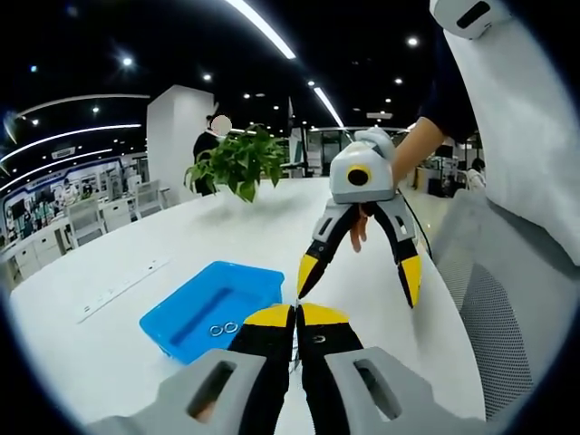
<question>How far is point (159,220) from me, looking through this camera?</question>
<answer>0.720 meters</answer>
<question>How far is point (281,210) from me, looking through this camera?</question>
<answer>0.745 meters</answer>
<question>How far is point (336,130) from me, looking through this camera?</question>
<answer>5.255 meters</answer>
<question>How far is point (180,236) from me, looking through this camera?</question>
<answer>0.520 meters</answer>
<question>How far is point (307,118) from me, looking through this camera?</question>
<answer>5.124 meters</answer>
